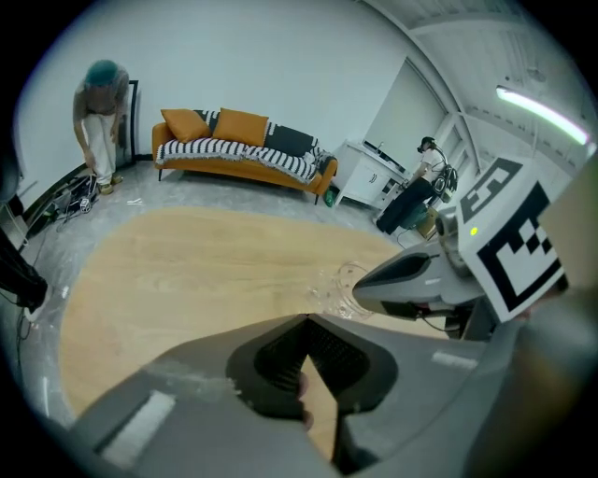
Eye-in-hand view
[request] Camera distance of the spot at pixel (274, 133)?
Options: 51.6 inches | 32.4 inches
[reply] 51.6 inches
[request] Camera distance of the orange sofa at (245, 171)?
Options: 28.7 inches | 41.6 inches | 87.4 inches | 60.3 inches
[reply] 41.6 inches
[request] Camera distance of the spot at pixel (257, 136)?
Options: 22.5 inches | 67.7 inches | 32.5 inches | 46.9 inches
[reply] 46.9 inches
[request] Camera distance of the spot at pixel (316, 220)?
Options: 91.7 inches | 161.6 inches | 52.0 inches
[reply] 52.0 inches
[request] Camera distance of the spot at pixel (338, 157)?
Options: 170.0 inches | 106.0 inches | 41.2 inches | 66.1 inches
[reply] 66.1 inches
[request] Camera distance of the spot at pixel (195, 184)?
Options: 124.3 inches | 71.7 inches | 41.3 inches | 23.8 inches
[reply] 41.3 inches
